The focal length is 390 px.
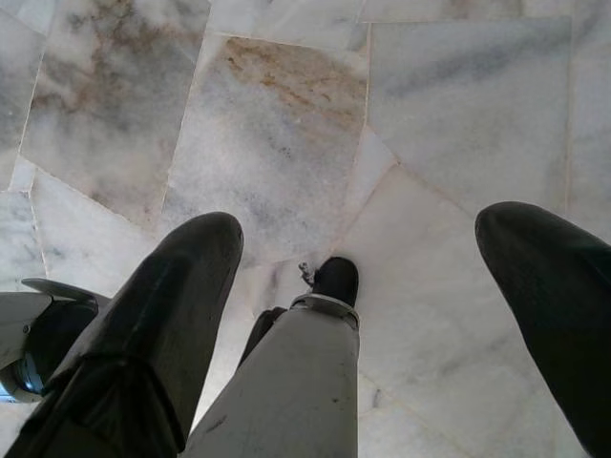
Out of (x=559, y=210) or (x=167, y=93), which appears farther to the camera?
(x=167, y=93)

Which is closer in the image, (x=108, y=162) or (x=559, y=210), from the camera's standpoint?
(x=559, y=210)

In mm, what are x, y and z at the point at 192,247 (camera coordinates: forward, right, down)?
(80, -23, 4)

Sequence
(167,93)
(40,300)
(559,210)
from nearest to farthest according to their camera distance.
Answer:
(40,300), (559,210), (167,93)

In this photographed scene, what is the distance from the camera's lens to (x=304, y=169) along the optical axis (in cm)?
64.2

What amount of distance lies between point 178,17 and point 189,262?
2.418 feet

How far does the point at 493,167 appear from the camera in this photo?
603mm

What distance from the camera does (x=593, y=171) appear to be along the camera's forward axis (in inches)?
23.08

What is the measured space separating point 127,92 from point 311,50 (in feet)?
1.109

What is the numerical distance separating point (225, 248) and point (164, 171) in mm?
635

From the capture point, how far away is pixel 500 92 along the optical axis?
1.978ft

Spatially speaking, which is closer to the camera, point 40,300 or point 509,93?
point 40,300

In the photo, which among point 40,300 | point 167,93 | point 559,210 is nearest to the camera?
point 40,300

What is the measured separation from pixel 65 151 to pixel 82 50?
0.619 ft

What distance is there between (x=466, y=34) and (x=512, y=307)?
2.126ft

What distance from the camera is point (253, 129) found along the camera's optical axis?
655mm

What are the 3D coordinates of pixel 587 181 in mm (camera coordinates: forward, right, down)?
(587, 436, -70)

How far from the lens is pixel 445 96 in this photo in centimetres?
61.2

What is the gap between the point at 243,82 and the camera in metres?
0.658

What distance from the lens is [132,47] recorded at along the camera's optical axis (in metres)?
0.686

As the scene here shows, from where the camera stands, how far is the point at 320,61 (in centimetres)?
63.9

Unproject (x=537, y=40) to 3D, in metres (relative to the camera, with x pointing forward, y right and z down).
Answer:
(0.598, 0.365, -0.294)

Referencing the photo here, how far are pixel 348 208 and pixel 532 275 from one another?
0.553 meters
